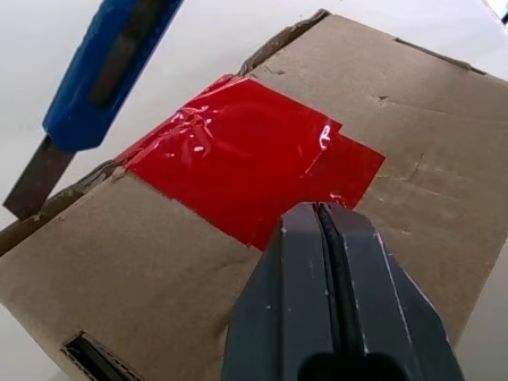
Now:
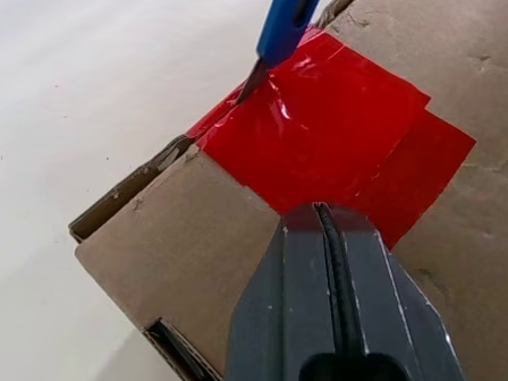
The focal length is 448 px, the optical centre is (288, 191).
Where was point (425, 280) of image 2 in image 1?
hidden
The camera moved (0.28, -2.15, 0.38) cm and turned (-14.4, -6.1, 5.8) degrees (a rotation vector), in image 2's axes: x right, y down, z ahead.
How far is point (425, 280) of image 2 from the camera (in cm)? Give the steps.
Match in image 1: hidden, so can't triangulate
Depth: about 9.7 cm
